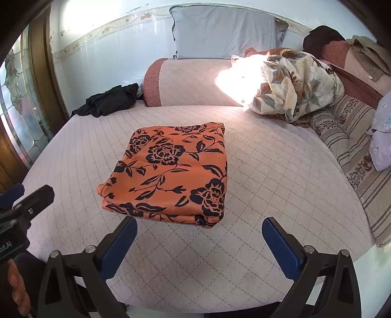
Input: Can you tell if the black garment at pixel [107, 100] is closer to the camera than the quilted pale mattress at pixel [269, 171]?
Options: No | Yes
Output: No
Input: Is the floral quilt at pixel [298, 82] more distant from the camera than 280 millimetres?
Options: No | Yes
Output: Yes
Input: Depth to the spot at [90, 198], please.
Options: 573 millimetres | 284 millimetres | 141 millimetres
Output: 284 millimetres
Input: If I'm looking through this camera, how far away is the spot at [214, 119]?
Options: 520 millimetres | 112 millimetres | 241 millimetres | 52 millimetres
Output: 520 millimetres
